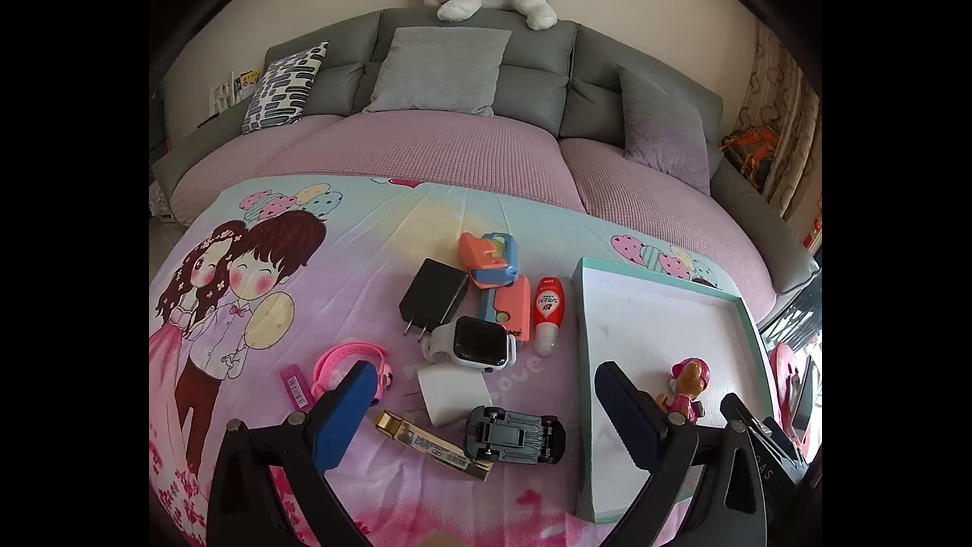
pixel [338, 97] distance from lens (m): 0.681
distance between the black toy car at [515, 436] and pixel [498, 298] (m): 0.112
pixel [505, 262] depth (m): 0.214
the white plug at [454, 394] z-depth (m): 0.156
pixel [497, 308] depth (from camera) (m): 0.211
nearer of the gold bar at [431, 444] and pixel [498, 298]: gold bar at [431, 444]
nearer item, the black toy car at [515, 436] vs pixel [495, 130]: black toy car at [515, 436]
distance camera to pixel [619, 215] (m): 0.422
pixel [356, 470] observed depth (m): 0.129
